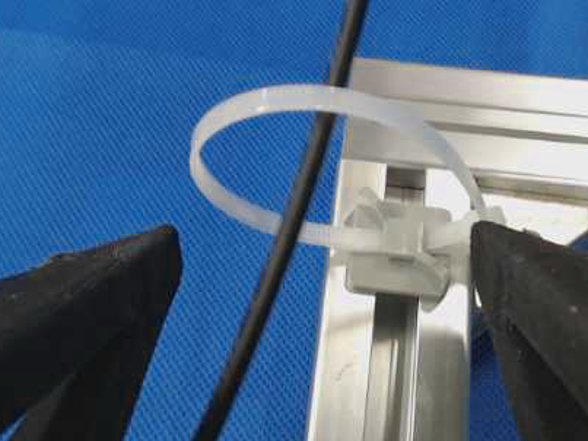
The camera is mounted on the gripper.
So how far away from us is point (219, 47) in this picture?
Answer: 24.8 centimeters
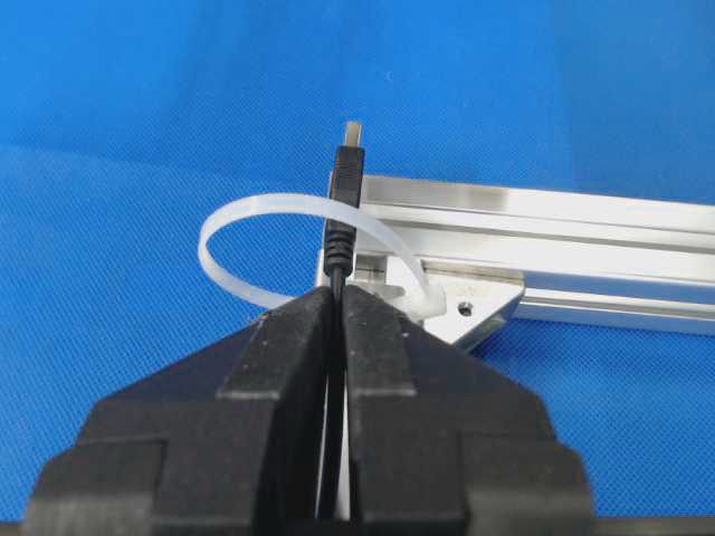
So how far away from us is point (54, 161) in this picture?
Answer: 24.7 centimeters
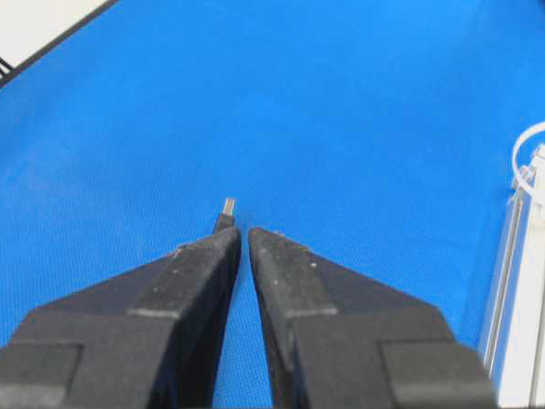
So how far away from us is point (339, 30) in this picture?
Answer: 39.9 centimeters
